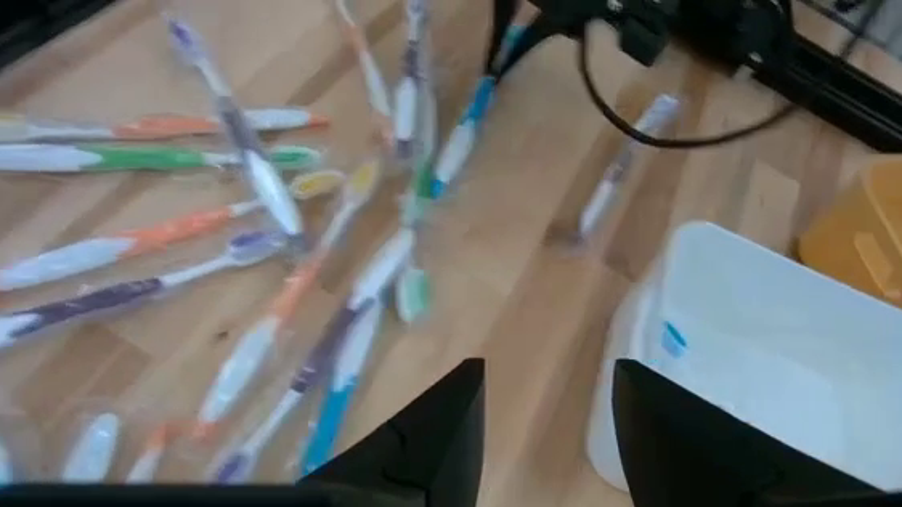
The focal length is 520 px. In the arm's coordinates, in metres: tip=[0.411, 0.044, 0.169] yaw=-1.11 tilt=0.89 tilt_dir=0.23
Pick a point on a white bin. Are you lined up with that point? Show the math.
White bin: pixel (833, 369)
Going straight down, the gripper lands at: (422, 492)
Gap right in the picture ≈ 0.266 m
Gap up in the picture ≈ 0.084 m
Picture right, in the arm's axes = (cos(yaw), sin(yaw)) = (cos(-1.11), sin(-1.11)) = (0.445, -0.896)
Picture up, in the arm's axes = (-sin(yaw), cos(yaw)) = (0.896, 0.445)
Move = gap right * picture right + gap up * picture up = 0.266 * (0.445, -0.896) + 0.084 * (0.896, 0.445) = (0.194, -0.201) m
New position = tip + move = (0.411, 0.044) + (0.194, -0.201) = (0.605, -0.157) m
Length of the move = sqrt(0.194^2 + (-0.201)^2) = 0.279 m
Lined up (within 0.02 m)? 0.279 >= 0.02, so no
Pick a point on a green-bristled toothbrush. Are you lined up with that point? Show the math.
Green-bristled toothbrush: pixel (100, 159)
Going straight down, the gripper lands at: (422, 492)
Gap right in the picture ≈ -0.192 m
Gap up in the picture ≈ 0.162 m
Picture right, in the arm's axes = (cos(yaw), sin(yaw)) = (cos(-1.11), sin(-1.11)) = (0.445, -0.896)
Picture up, in the arm's axes = (-sin(yaw), cos(yaw)) = (0.896, 0.445)
Move = gap right * picture right + gap up * picture up = -0.192 * (0.445, -0.896) + 0.162 * (0.896, 0.445) = (0.060, 0.244) m
New position = tip + move = (0.411, 0.044) + (0.060, 0.244) = (0.471, 0.288) m
Length of the move = sqrt(0.060^2 + 0.244^2) = 0.251 m
Lined up (within 0.02 m)? 0.251 >= 0.02, so no
